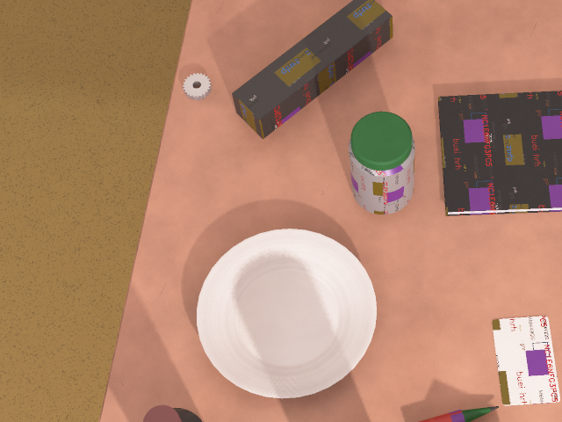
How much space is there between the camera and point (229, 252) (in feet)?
3.905

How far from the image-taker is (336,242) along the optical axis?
1185 mm

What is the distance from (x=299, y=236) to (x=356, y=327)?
4.32 inches

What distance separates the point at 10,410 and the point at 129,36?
0.738 meters

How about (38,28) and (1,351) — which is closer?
(1,351)

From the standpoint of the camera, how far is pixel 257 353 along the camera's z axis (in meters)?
1.160

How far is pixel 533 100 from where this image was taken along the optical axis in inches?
49.16

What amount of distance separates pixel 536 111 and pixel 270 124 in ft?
0.913

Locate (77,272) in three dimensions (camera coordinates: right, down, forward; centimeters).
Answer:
(-34.9, 10.6, 205.1)

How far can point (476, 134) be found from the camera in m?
1.237

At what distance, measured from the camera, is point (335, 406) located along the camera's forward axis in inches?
44.67

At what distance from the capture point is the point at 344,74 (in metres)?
1.292

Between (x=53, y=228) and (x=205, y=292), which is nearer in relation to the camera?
(x=205, y=292)

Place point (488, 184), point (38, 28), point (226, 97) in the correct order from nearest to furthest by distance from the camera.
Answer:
point (488, 184), point (226, 97), point (38, 28)

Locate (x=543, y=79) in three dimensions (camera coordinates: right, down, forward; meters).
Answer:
(0.279, -0.139, 1.270)

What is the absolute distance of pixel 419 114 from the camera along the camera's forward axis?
126.5cm

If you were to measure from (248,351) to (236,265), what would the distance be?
0.289 feet
